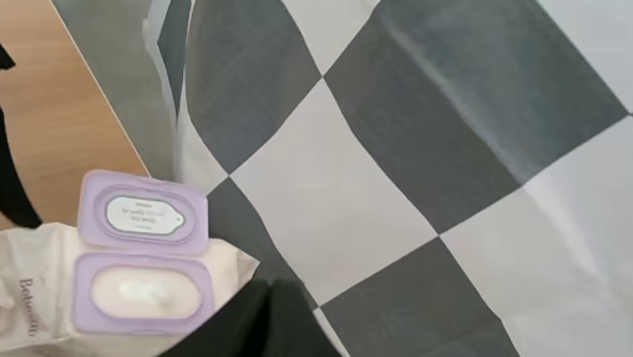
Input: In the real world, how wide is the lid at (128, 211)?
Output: Roughly 0.108 m.
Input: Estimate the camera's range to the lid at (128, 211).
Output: 0.423 m.
